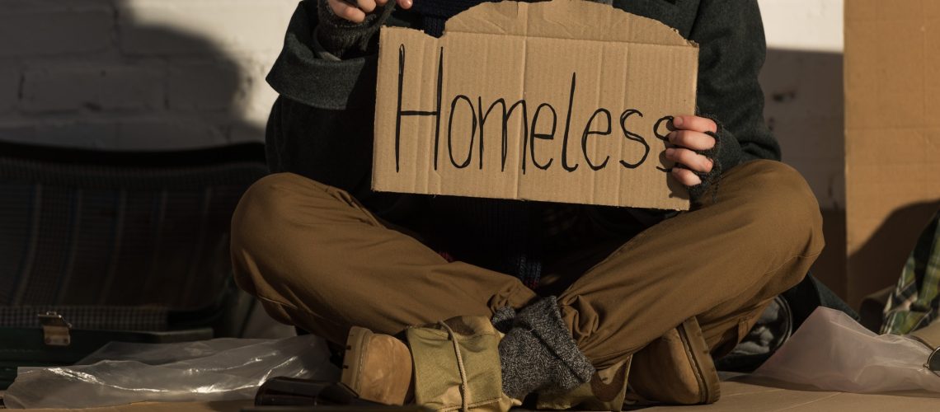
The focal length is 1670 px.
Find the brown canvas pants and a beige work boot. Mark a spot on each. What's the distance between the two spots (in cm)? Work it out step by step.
Brown canvas pants: pixel (598, 306), depth ≈ 211.4 cm
Beige work boot: pixel (675, 369), depth ≈ 211.9 cm
Gap across the image ≈ 12.6 cm
Depth gap = 211.9 - 211.4 = 0.5 cm
Total distance = √(gap across the image² + depth gap²) = √(12.6² + 0.5²) = 12.6 cm
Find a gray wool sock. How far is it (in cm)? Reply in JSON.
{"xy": [542, 353], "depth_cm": 207.5}
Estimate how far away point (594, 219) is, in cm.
232.9
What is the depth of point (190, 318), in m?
2.702
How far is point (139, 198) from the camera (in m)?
3.030
